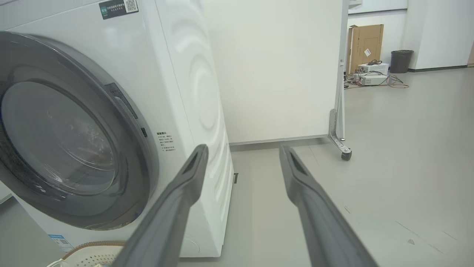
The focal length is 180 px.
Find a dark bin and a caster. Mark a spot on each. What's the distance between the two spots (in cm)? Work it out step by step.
Dark bin: at (402, 55), depth ≈ 212.7 cm
Caster: at (346, 156), depth ≈ 87.1 cm
Difference in the image plane ≈ 189.5 cm
Depth difference = 212.7 - 87.1 = 125.6 cm
Straight-line distance = √(difference in the image plane² + depth difference²) = √(189.5² + 125.6²) = 227.3 cm
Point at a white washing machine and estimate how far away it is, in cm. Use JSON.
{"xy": [111, 108], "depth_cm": 31.4}
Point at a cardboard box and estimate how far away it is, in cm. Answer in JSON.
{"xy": [364, 39], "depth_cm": 230.3}
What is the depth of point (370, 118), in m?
1.241
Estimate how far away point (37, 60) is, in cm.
29.1
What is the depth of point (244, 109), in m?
0.961
